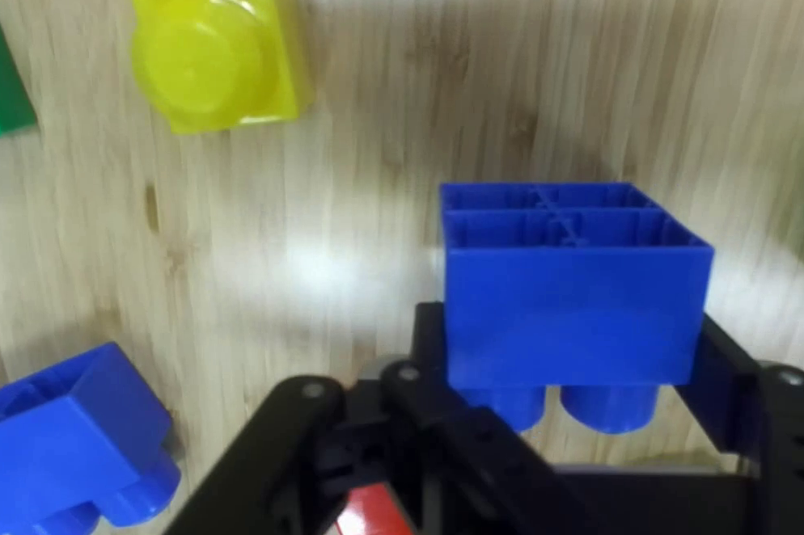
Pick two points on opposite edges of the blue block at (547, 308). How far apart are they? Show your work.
Actual span ≈ 6.0 cm
Edges: (445, 309), (702, 307)
Apparent span = √((702 - 445)² + (309 - 307)²) = 257 px
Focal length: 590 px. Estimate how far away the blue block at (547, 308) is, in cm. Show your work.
Distance = focal length · actual span / apparent span = 590 · 6.0 / 257 = 13.8 cm
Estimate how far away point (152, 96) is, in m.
0.127
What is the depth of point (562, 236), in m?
0.145
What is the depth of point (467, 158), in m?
0.191
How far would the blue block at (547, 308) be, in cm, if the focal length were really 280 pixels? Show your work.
Distance = focal length · actual span / apparent span = 280 · 6.0 / 257 = 6.5 cm
